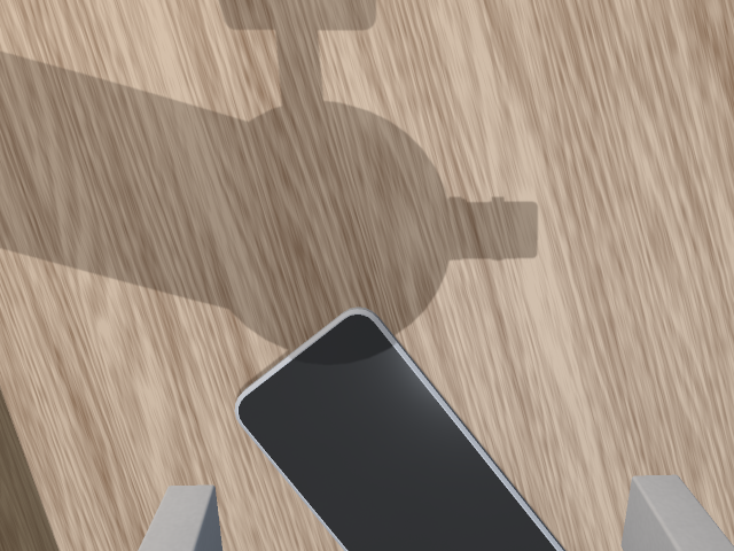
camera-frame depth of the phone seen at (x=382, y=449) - 27.7 cm
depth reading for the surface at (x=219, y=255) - 27.9 cm
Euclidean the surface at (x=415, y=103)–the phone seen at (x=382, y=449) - 14.5 cm
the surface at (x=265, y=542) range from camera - 29.4 cm
